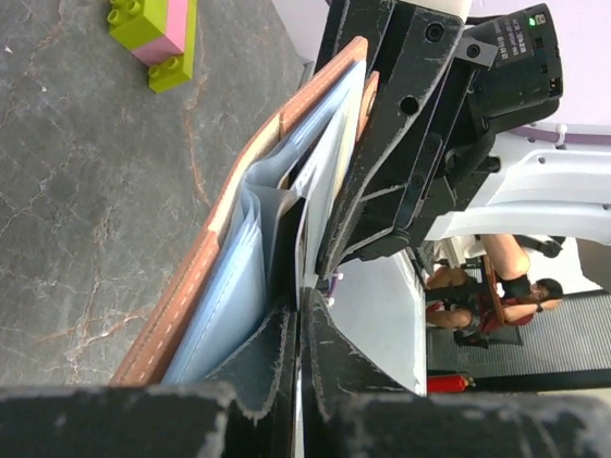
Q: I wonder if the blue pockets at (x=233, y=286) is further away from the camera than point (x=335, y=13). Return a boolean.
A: false
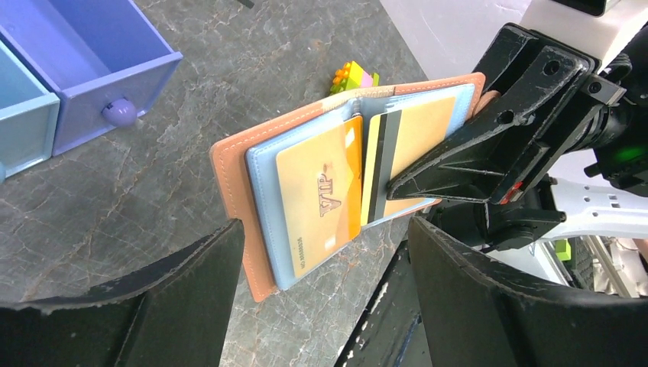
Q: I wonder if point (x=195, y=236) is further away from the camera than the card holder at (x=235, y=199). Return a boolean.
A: true
